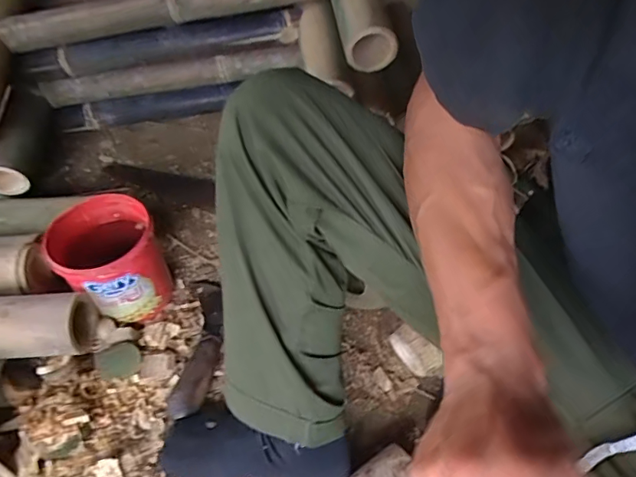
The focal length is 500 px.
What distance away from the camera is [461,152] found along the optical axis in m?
0.342

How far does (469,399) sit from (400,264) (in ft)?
0.522

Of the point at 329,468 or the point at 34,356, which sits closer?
the point at 329,468

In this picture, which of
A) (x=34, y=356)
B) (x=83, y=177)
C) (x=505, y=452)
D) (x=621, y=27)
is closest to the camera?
(x=505, y=452)

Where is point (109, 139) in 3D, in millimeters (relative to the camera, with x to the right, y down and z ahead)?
(-410, -194, 986)

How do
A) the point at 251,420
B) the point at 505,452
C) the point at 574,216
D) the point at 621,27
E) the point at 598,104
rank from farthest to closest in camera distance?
1. the point at 251,420
2. the point at 574,216
3. the point at 598,104
4. the point at 621,27
5. the point at 505,452

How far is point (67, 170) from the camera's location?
3.144 ft

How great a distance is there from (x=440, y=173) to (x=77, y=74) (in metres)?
0.790

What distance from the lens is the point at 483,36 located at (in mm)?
300

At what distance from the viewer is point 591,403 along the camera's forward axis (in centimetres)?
37.1

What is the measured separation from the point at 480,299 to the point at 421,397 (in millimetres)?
404

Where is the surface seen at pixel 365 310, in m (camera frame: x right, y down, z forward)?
(0.071, 0.109, 0.753)

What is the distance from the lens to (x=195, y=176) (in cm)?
95.5

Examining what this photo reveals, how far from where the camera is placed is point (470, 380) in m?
0.283

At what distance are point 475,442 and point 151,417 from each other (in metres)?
0.542

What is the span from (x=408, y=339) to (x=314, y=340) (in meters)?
0.175

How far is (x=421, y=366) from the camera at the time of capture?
25.58 inches

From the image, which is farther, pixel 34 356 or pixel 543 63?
pixel 34 356

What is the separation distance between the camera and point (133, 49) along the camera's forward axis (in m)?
0.881

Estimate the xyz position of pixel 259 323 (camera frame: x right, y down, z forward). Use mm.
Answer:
(-63, 90, 535)

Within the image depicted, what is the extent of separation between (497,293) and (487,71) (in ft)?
0.440

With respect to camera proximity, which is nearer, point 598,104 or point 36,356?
point 598,104

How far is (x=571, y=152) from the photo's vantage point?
12.27 inches
